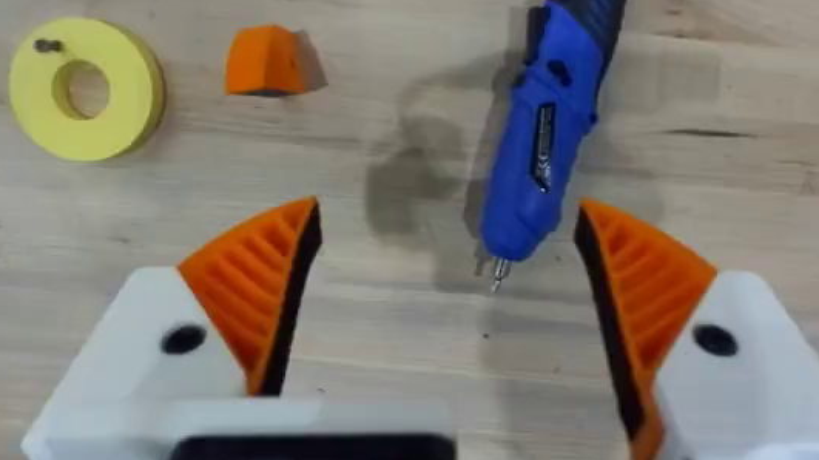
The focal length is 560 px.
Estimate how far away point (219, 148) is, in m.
0.368
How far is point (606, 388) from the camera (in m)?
0.386
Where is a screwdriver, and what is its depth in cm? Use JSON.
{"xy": [572, 27], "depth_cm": 32.0}
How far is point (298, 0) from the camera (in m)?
0.356
